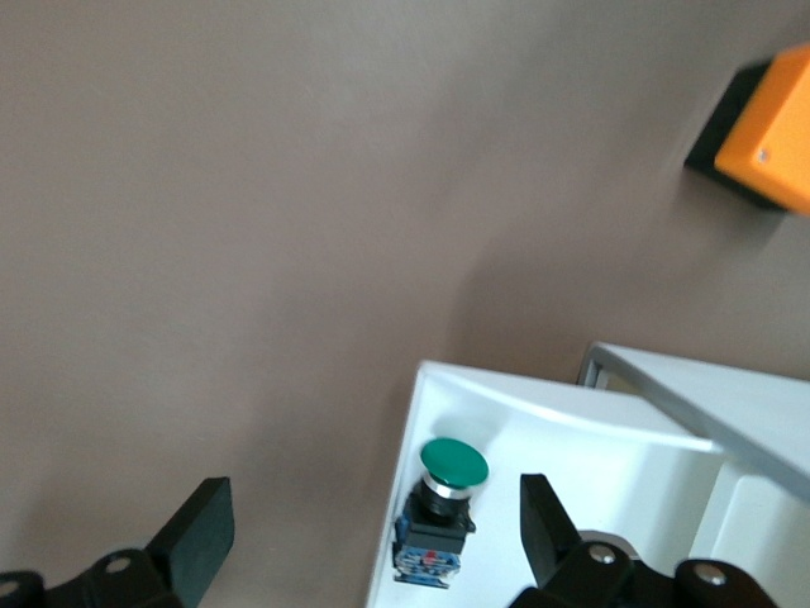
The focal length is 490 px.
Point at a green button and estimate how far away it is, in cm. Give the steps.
Position in the image: (457, 465)
Edge pixels: (421, 450), (486, 476)
Span in the image = √((486 - 421)² + (476 - 450)²) = 70 px
Physical span ≈ 3.5 cm
Depth = focal length · physical span / span in the image = 490 · 3.5 / 70 = 24.5 cm
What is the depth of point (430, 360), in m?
0.353
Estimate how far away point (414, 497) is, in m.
0.258
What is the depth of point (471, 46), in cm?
30.4
